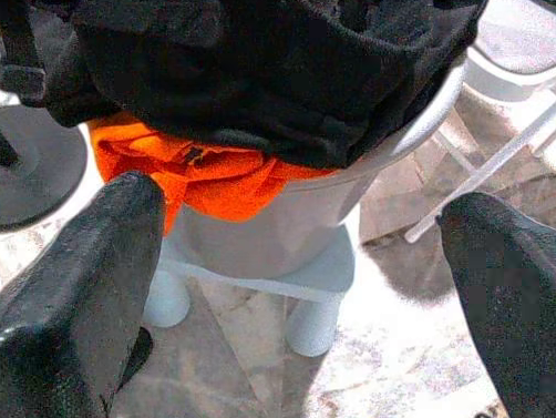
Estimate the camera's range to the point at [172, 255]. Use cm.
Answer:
56 cm
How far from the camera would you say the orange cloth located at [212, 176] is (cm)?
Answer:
27 cm
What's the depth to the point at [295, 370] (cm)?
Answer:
78 cm
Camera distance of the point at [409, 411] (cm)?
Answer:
77 cm
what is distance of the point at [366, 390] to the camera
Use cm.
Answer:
78 cm
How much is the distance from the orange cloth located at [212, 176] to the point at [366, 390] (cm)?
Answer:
64 cm
